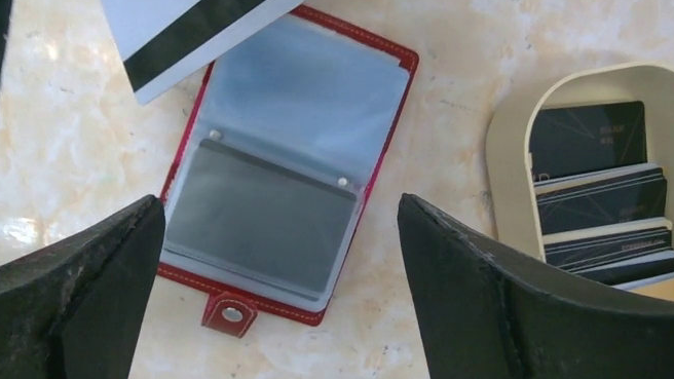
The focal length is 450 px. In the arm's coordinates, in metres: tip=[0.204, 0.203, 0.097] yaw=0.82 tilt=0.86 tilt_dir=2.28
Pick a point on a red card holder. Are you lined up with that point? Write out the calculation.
Red card holder: at (293, 173)
Going straight down, the gripper lands at: (263, 182)
Error right in the image ≈ 0.014 m
Error up in the image ≈ 0.005 m
Image right, in the arm's axes = (cos(yaw), sin(yaw)) = (cos(0.82), sin(0.82)) = (0.682, 0.731)
Image up, in the arm's axes = (-sin(yaw), cos(yaw)) = (-0.731, 0.682)
Move = error right × image right + error up × image up = 0.014 × (0.682, 0.731) + 0.005 × (-0.731, 0.682) = (0.006, 0.014) m
Goal = tip + move = (0.204, 0.203) + (0.006, 0.014) = (0.210, 0.217) m
Length of the move = √(0.006² + 0.014²) = 0.015 m
Lined up (within 0.02 m)? 0.015 < 0.02, so yes
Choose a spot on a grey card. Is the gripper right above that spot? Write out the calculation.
Grey card: at (262, 219)
Going straight down, the gripper lands at: (263, 182)
Error right in the image ≈ -0.001 m
Error up in the image ≈ -0.018 m
Image right, in the arm's axes = (cos(yaw), sin(yaw)) = (cos(0.82), sin(0.82)) = (0.682, 0.731)
Image up, in the arm's axes = (-sin(yaw), cos(yaw)) = (-0.731, 0.682)
Move = error right × image right + error up × image up = -0.001 × (0.682, 0.731) + (-0.018) × (-0.731, 0.682) = (0.012, -0.013) m
Goal = tip + move = (0.204, 0.203) + (0.012, -0.013) = (0.216, 0.190) m
Length of the move = √(0.012² + (-0.013)²) = 0.018 m
Lined up (within 0.02 m)? 0.018 < 0.02, so yes
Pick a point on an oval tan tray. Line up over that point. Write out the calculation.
Oval tan tray: at (509, 131)
Going straight down, the gripper lands at: (263, 182)
Error right in the image ≈ 0.120 m
Error up in the image ≈ 0.026 m
Image right, in the arm's axes = (cos(yaw), sin(yaw)) = (cos(0.82), sin(0.82)) = (0.682, 0.731)
Image up, in the arm's axes = (-sin(yaw), cos(yaw)) = (-0.731, 0.682)
Move = error right × image right + error up × image up = 0.120 × (0.682, 0.731) + 0.026 × (-0.731, 0.682) = (0.063, 0.105) m
Goal = tip + move = (0.204, 0.203) + (0.063, 0.105) = (0.267, 0.308) m
Length of the move = √(0.063² + 0.105²) = 0.122 m
Lined up before the move (within 0.02 m)? 0.122 ≥ 0.02, so no
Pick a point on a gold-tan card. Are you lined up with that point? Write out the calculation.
Gold-tan card: at (663, 283)
Going straight down, the gripper lands at: (263, 182)
Error right in the image ≈ 0.210 m
Error up in the image ≈ -0.053 m
Image right, in the arm's axes = (cos(yaw), sin(yaw)) = (cos(0.82), sin(0.82)) = (0.682, 0.731)
Image up, in the arm's axes = (-sin(yaw), cos(yaw)) = (-0.731, 0.682)
Move = error right × image right + error up × image up = 0.210 × (0.682, 0.731) + (-0.053) × (-0.731, 0.682) = (0.182, 0.117) m
Goal = tip + move = (0.204, 0.203) + (0.182, 0.117) = (0.386, 0.320) m
Length of the move = √(0.182² + 0.117²) = 0.216 m
Lined up (within 0.02 m)? 0.216 ≥ 0.02, so no
